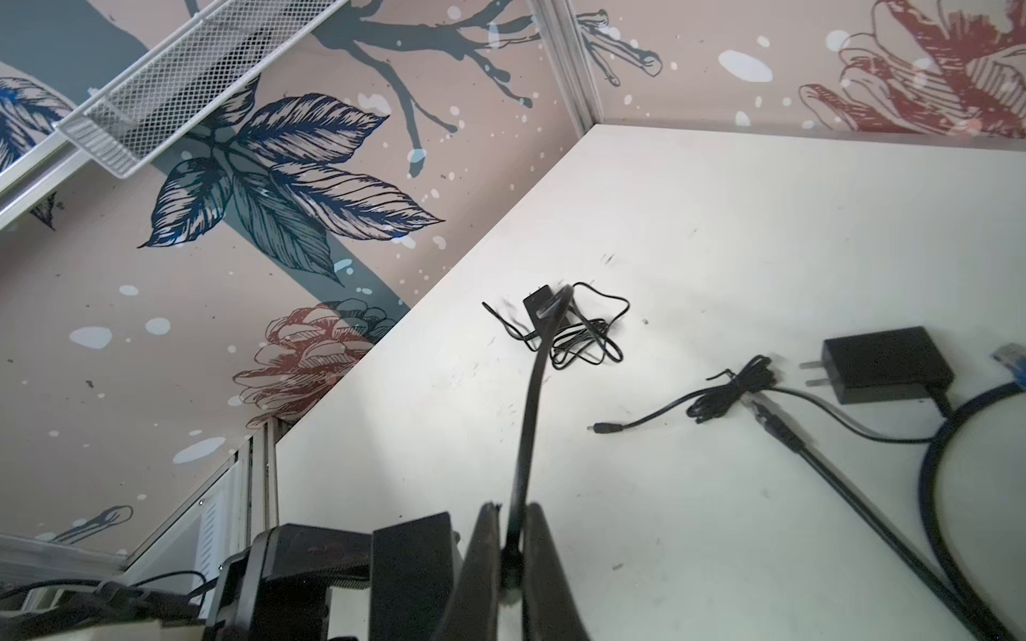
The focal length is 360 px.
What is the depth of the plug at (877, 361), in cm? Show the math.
Real size: about 4.1 cm
Edges: (873, 401), (881, 332)
Size in pixels = sqrt((881 - 873)^2 + (401 - 332)^2) = 69 px
Distance = focal length * real size / size in pixels = 360 * 4.1 / 69 = 21.4 cm
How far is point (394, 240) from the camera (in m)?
0.586
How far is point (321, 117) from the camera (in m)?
0.475
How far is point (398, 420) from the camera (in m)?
0.438
